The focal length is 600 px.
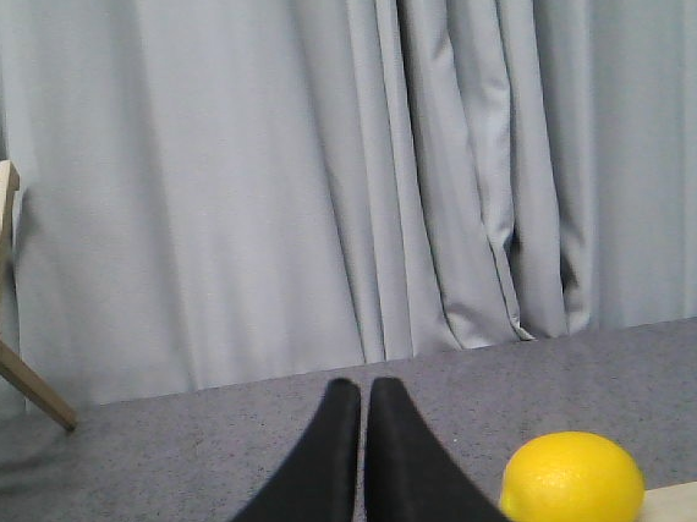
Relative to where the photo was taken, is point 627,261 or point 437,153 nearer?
point 437,153

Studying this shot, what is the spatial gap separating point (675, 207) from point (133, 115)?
633 mm

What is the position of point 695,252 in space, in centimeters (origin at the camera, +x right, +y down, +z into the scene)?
(42.0, -1.0, 72.5)

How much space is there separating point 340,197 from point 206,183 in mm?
151

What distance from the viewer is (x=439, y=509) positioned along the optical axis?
73 mm

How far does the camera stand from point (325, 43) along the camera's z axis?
66.2 cm

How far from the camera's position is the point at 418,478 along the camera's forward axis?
80 mm

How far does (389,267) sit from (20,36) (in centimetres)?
43.7

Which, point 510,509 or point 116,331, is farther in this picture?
point 116,331

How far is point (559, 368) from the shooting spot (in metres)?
0.639

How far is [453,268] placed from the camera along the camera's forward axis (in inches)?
27.46

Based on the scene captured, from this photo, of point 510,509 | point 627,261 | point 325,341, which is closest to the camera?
point 510,509

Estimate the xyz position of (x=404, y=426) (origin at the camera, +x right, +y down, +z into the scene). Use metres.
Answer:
(0.009, 0.025, 0.093)

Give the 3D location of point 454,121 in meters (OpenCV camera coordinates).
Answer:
(0.114, -0.150, 0.642)

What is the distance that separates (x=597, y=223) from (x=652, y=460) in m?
0.312

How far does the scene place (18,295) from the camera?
643 mm

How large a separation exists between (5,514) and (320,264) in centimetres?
36.2

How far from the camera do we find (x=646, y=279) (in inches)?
29.56

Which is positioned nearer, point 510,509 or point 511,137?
point 510,509

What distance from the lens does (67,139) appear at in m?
0.615

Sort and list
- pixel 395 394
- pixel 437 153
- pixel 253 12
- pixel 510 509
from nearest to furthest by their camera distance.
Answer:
pixel 395 394, pixel 510 509, pixel 253 12, pixel 437 153

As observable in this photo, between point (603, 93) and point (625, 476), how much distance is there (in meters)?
0.483

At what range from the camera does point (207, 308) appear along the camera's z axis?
694 millimetres
